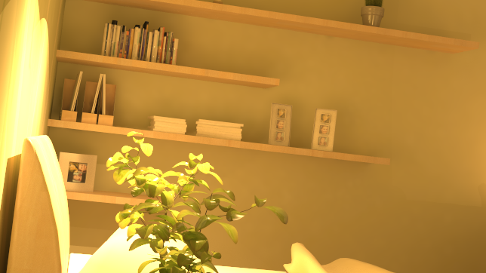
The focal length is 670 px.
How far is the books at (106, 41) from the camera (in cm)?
402.2
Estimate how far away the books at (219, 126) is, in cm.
411.2
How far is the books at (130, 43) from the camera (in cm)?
404.9
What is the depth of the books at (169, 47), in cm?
408.0
